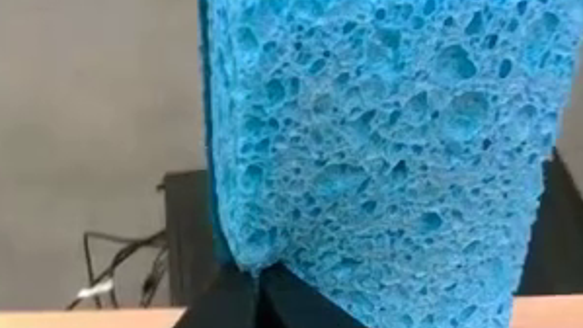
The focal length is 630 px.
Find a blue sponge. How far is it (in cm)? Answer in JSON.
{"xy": [388, 71], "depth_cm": 9.8}
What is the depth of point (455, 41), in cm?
9.9
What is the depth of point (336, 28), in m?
0.095
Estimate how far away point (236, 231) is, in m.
0.105
